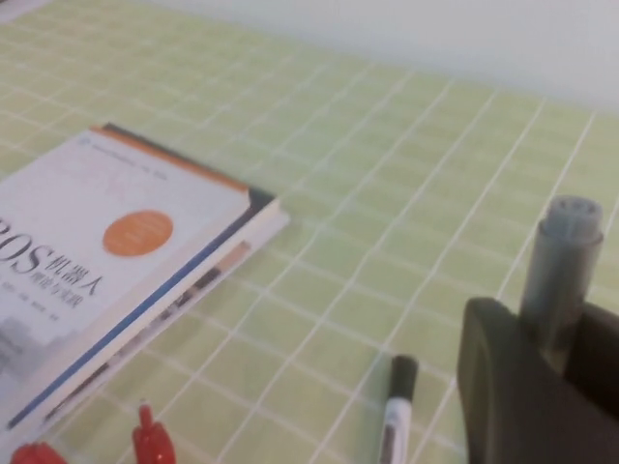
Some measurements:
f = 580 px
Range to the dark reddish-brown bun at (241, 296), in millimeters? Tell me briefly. This photo doesn't show any dark reddish-brown bun.
Is distance camera to the spot at pixel (442, 264) smaller than 700 millimetres? Reply YES or NO. YES
What's the as-the-crow-flies distance from the spot at pixel (605, 181) to the spot at pixel (208, 250), in millimeters? Tell me briefly. roughly 333 millimetres
